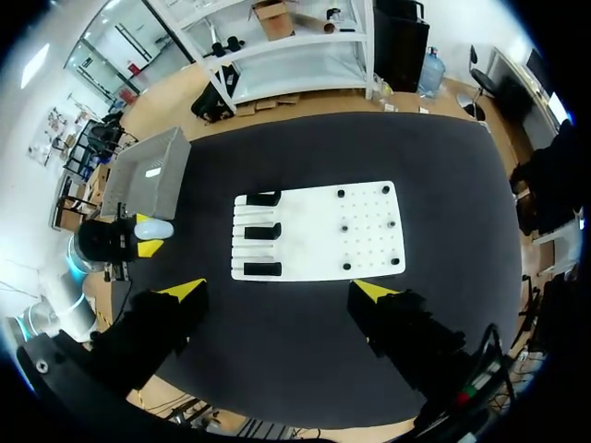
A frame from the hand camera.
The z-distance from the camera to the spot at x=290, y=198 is 34.5 centimetres.
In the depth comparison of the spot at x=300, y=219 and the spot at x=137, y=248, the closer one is the spot at x=137, y=248.
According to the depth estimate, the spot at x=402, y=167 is 31.2 centimetres from the camera.
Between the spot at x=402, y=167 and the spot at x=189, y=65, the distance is 379.1 centimetres.
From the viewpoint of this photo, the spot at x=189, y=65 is 237.3 centimetres away.
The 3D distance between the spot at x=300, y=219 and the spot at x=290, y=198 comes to 4.2 centimetres.
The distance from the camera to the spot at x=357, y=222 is 30.3 centimetres.
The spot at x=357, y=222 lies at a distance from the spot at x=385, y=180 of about 9.8 centimetres.
